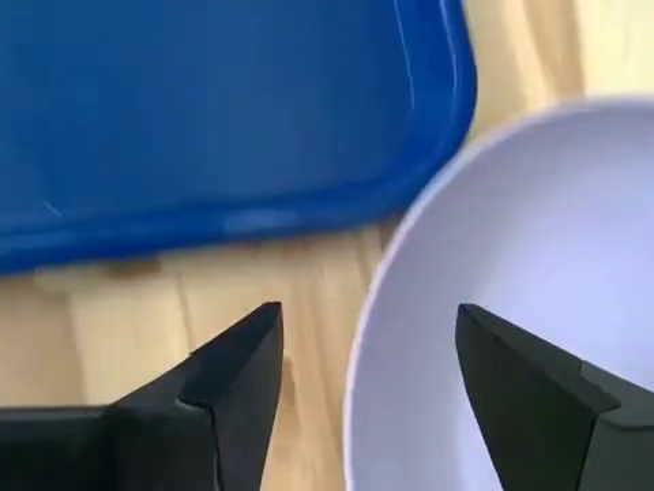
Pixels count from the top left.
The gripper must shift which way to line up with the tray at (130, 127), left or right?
left
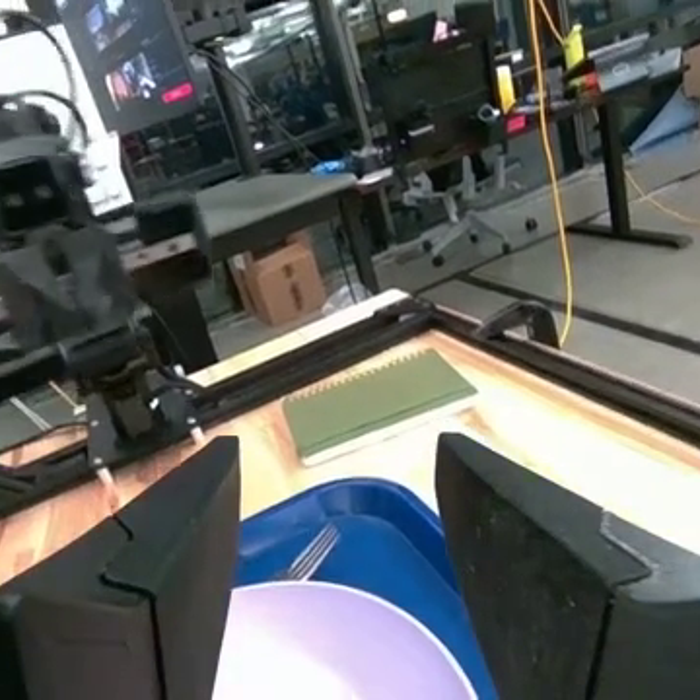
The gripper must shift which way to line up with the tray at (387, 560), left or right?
right
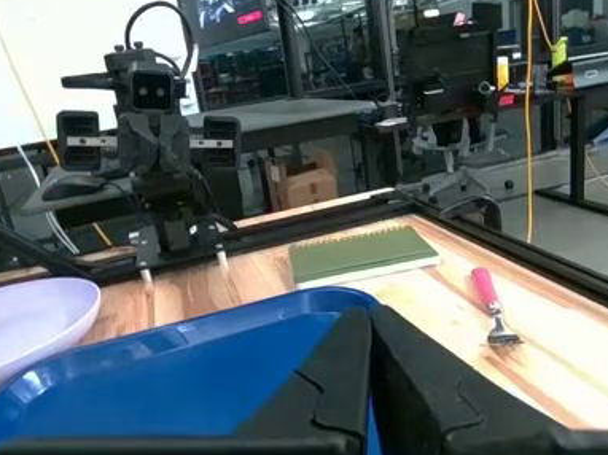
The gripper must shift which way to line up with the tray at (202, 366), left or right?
left
